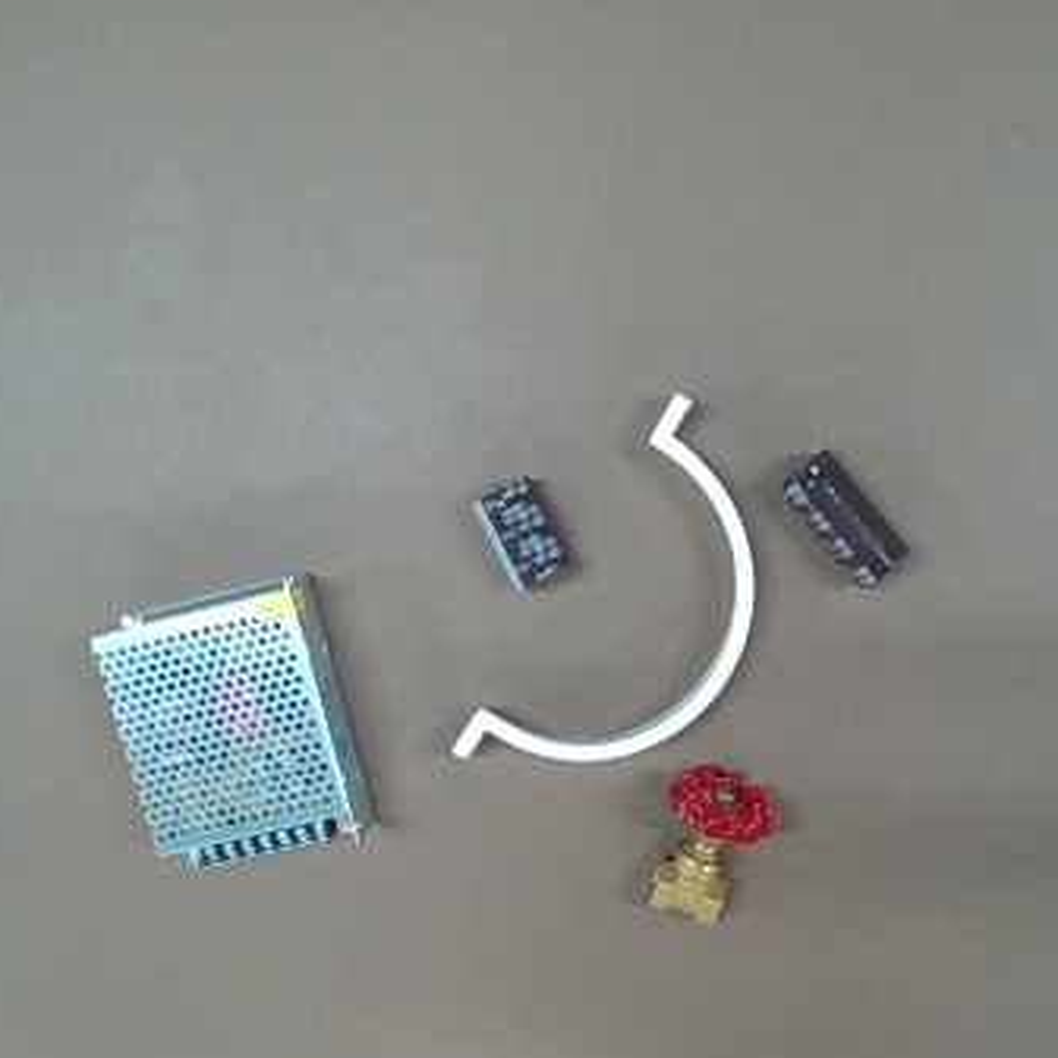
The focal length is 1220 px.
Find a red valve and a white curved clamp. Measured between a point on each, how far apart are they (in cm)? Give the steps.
Red valve: at (713, 798), depth: about 57.3 cm
White curved clamp: at (634, 741), depth: about 57.8 cm
Gap across the image: about 4.5 cm
Depth gap = 57.8 - 57.3 = 0.5 cm
Total distance = sqrt(gap across the image^2 + depth gap^2) = sqrt(4.5^2 + 0.5^2) = 4.5 cm
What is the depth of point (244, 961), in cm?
63.4
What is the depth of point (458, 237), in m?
0.56
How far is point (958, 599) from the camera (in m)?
0.58
